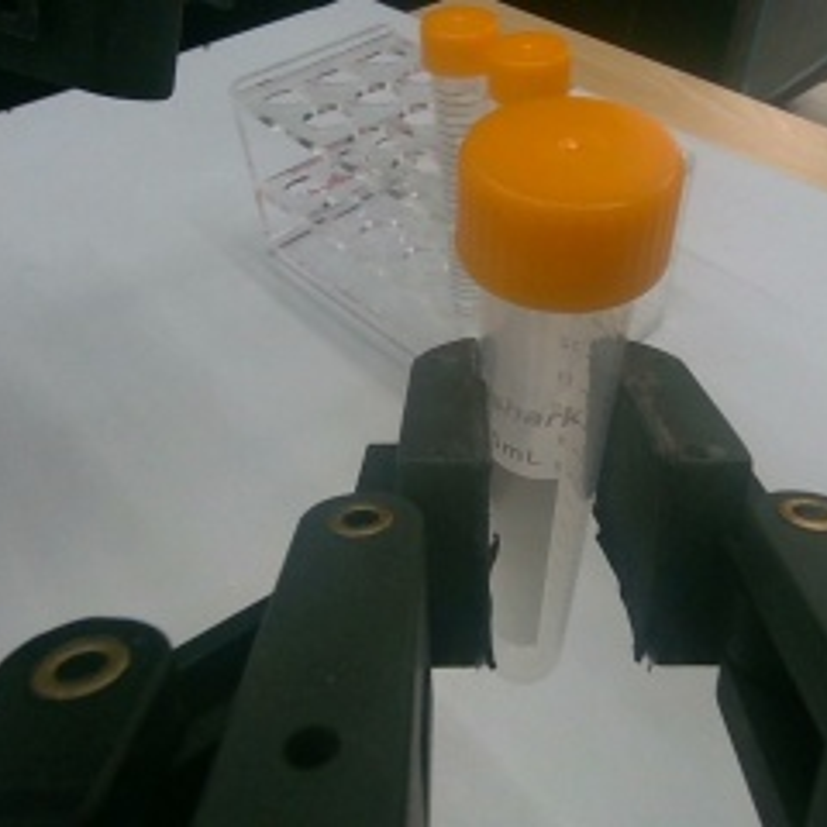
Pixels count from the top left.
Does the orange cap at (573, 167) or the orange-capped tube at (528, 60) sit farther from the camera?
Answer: orange-capped tube
